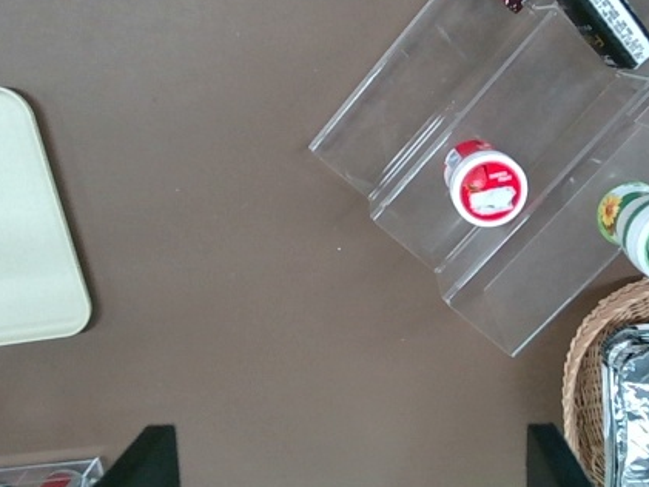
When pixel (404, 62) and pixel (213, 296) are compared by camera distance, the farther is pixel (213, 296).
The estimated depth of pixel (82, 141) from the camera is 616 millimetres.
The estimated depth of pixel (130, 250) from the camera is 648 millimetres.
